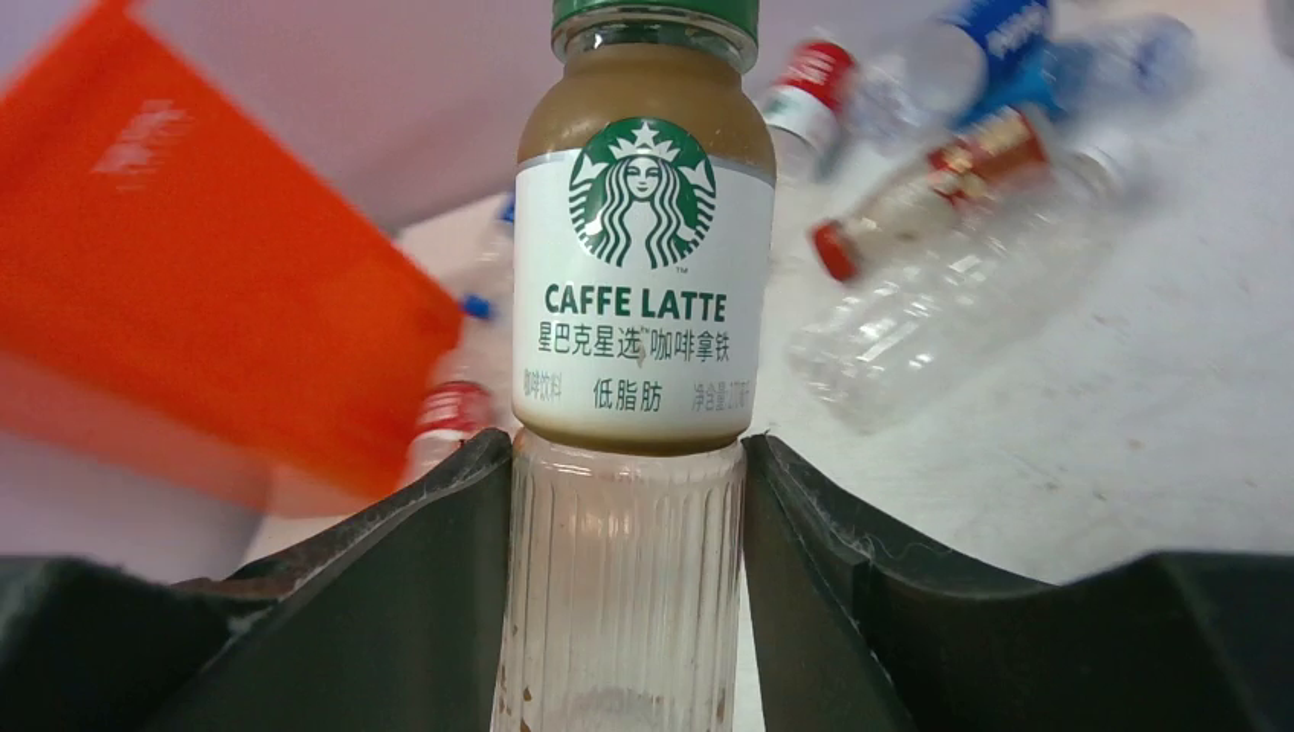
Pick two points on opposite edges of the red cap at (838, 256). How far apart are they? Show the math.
Real size ≈ 4.1 cm
Opposite edges: (822, 225), (850, 279)
Size in pixels = √((850 − 822)² + (279 − 225)²) = 61 px
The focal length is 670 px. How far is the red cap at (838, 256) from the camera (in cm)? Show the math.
Distance = focal length × real size ÷ size in pixels = 670 × 4.1 ÷ 61 = 45.0 cm
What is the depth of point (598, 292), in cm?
11.1
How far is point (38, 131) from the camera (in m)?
0.398
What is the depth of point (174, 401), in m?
0.453
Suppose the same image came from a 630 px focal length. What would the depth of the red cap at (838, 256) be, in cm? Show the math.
Distance = focal length × real size ÷ size in pixels = 630 × 4.1 ÷ 61 = 42.3 cm
